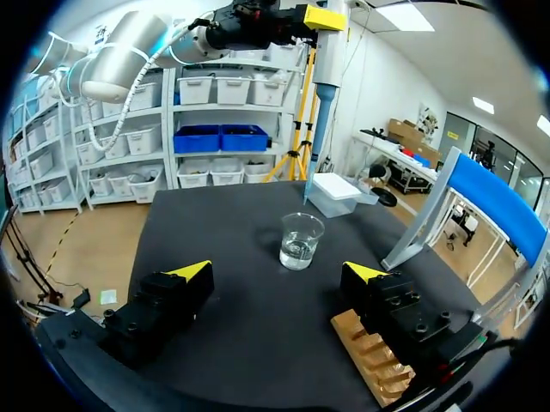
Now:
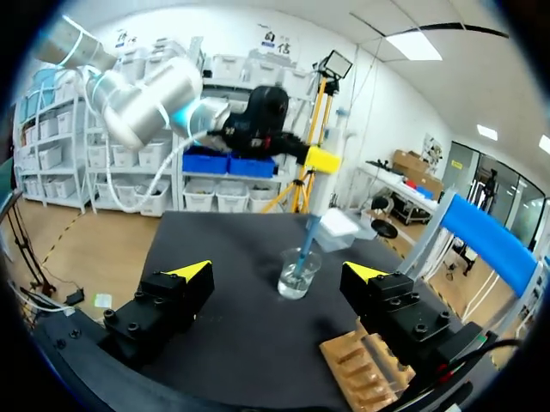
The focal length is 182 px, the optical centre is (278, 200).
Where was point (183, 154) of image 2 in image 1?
[173, 135]
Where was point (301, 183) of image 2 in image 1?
[296, 154]
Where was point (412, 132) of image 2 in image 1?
[405, 102]
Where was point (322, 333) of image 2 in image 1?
[333, 306]
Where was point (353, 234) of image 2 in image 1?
[355, 198]
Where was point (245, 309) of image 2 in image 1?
[246, 285]
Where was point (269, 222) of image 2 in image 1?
[266, 191]
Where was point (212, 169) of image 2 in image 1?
[205, 148]
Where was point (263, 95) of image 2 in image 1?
moved
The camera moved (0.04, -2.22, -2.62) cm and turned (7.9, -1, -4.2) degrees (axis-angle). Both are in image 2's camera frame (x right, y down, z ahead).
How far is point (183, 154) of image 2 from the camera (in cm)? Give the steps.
In image 1: (173, 135)
Lens distortion: too large to triangulate
Depth ≈ 141.1 cm
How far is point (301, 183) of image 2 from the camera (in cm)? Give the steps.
In image 1: (296, 154)
Lens distortion: small
With the camera's turn undone = (296, 154) rotated by (-7.9, 1, 4.2) degrees = (301, 181)
Parallax in y = 181 - 183 = -2 px, too small to triangulate
Depth ≈ 173.1 cm
